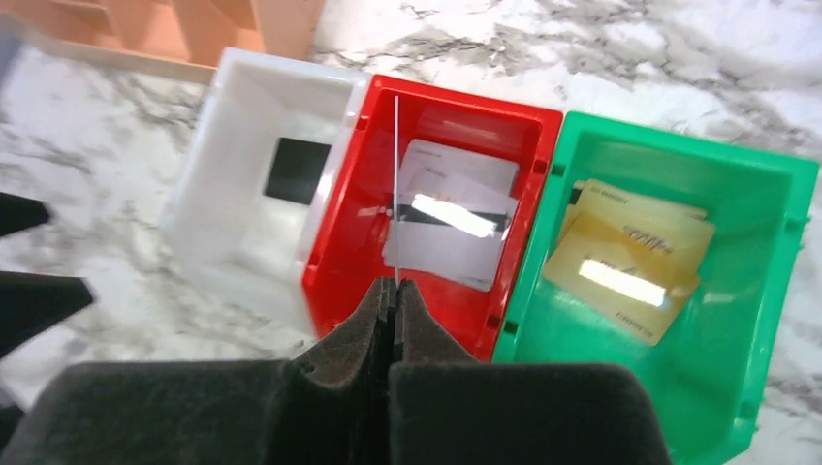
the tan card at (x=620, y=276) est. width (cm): 5
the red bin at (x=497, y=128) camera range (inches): 10
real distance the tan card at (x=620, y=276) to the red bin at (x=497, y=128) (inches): 5
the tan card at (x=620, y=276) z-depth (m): 0.28
